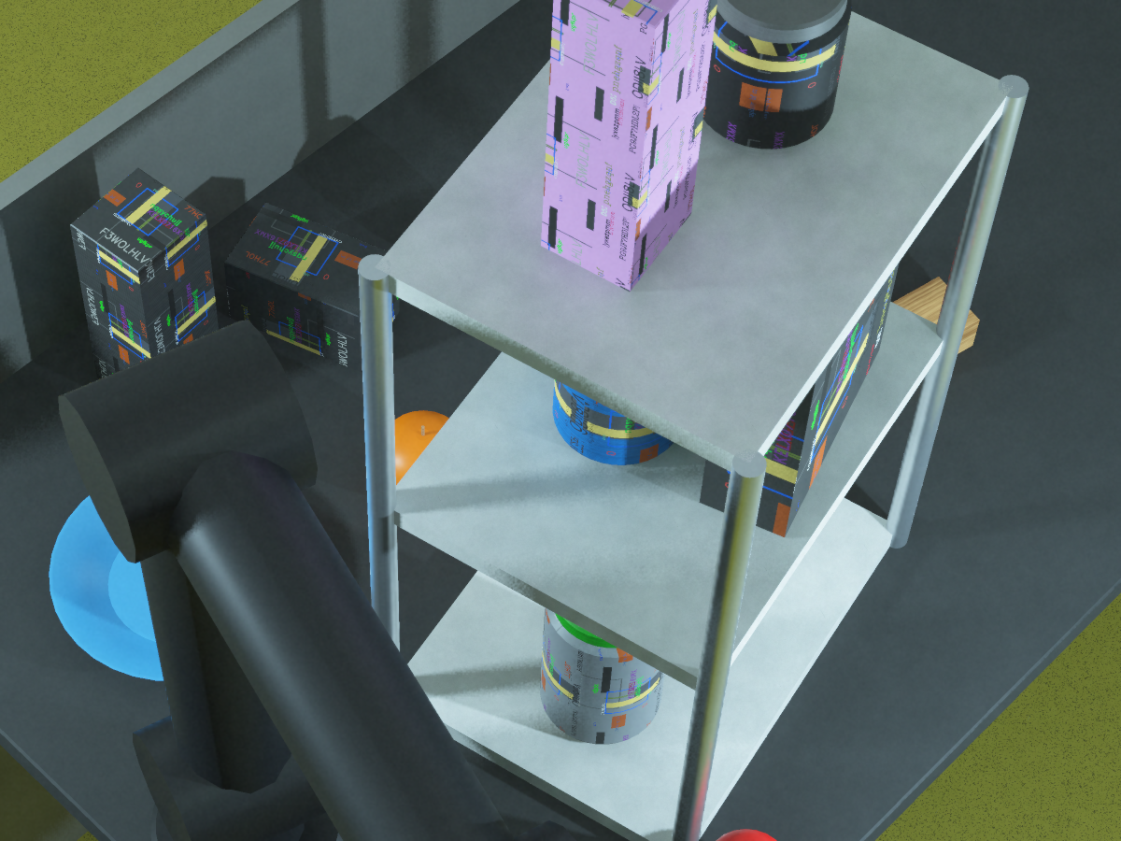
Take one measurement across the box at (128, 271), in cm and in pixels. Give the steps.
Real size ≈ 10.0 cm
Edge pixels: (79, 280), (209, 257)
Size in the image = sqrt((209 - 79)^2 + (280 - 257)^2) = 132 px
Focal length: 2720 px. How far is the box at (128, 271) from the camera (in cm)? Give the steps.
Distance = focal length * real size / size in the image = 2720 * 10.0 / 132 = 206.1 cm
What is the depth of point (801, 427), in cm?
168.2
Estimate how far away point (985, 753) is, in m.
2.885
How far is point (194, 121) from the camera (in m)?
2.141
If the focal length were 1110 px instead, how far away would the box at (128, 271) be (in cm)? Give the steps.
Distance = focal length * real size / size in the image = 1110 * 10.0 / 132 = 84.1 cm
